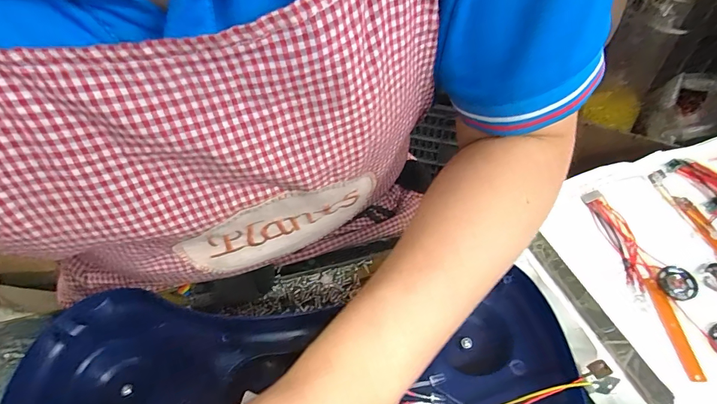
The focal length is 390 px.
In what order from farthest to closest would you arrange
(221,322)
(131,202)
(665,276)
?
(665,276)
(221,322)
(131,202)

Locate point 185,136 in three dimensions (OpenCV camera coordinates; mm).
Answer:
(-73, -28, 166)

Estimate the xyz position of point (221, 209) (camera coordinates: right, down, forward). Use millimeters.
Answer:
(-70, 4, 201)

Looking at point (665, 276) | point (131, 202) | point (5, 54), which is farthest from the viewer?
point (665, 276)

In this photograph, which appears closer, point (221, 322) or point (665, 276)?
point (221, 322)

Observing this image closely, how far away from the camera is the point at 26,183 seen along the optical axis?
0.163m

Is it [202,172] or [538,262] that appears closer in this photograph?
[202,172]

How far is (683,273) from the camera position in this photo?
0.313 m

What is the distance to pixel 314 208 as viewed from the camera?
0.247 meters

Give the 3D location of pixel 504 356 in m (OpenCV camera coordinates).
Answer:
(0.099, 0.106, 0.267)

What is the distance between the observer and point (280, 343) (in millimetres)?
280

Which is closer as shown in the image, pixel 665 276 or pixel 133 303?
pixel 133 303

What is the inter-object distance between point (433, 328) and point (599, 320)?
0.178 m

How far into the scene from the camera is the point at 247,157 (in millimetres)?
179

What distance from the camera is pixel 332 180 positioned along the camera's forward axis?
0.707 ft

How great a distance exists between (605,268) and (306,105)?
1.047 ft

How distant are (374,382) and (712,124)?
158.4cm

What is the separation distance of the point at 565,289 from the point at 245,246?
0.836ft

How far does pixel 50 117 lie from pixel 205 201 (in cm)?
7.0

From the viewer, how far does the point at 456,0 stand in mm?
181

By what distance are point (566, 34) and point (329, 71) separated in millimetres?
123

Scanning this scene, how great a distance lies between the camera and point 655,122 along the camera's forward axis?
4.430 feet

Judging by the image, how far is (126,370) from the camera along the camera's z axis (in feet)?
0.880
